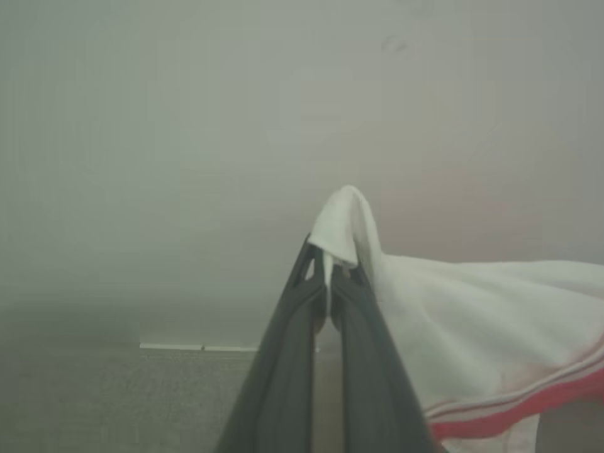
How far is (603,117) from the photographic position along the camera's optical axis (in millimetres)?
260

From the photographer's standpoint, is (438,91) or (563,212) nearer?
(438,91)

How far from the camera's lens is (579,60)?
0.779ft

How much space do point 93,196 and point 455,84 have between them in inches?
15.31

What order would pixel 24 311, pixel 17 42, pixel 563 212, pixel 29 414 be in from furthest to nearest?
pixel 24 311 > pixel 563 212 > pixel 17 42 > pixel 29 414

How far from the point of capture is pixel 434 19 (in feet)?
0.77

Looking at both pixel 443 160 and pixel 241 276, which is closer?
pixel 443 160

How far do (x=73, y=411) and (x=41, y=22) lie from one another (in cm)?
30.3

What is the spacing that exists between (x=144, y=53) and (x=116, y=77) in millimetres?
36

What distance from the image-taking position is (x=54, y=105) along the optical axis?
30.2 centimetres

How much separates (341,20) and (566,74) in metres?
0.21

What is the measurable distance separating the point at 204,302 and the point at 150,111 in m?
0.25

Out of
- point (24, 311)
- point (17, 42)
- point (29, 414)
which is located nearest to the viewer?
point (29, 414)

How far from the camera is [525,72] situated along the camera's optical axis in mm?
249

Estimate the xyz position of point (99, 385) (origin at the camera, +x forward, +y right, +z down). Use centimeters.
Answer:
(25.4, -15.4, 12.2)

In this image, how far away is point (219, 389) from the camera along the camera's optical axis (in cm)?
26.3

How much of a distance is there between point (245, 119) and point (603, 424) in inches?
18.13

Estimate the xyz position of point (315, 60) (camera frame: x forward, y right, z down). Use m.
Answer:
(0.261, 0.011, -0.143)

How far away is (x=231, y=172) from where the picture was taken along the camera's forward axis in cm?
32.9

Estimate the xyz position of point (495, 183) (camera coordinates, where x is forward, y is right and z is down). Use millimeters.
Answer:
(307, 206, -46)

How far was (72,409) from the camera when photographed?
23.6 centimetres

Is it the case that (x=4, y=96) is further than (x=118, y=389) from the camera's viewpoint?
Yes

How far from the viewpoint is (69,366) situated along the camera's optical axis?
10.36 inches
